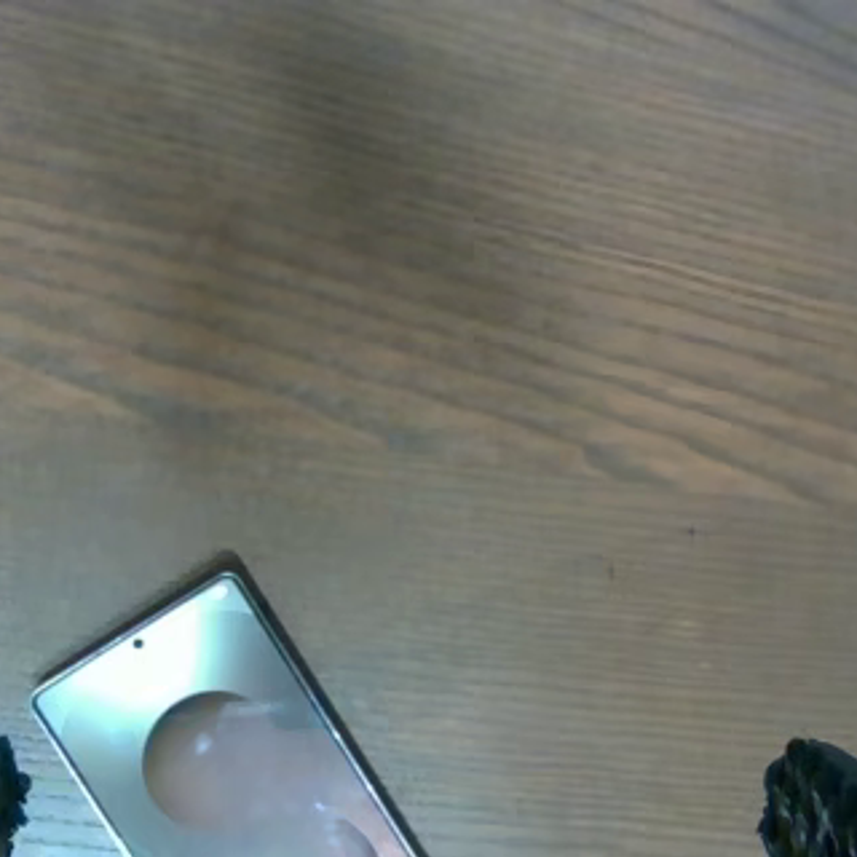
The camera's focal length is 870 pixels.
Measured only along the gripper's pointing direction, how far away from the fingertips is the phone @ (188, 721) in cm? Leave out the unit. 15.2
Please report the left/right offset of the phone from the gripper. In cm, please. left 6.8
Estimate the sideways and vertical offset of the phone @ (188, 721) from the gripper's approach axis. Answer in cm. left 6.8, then down 12.4
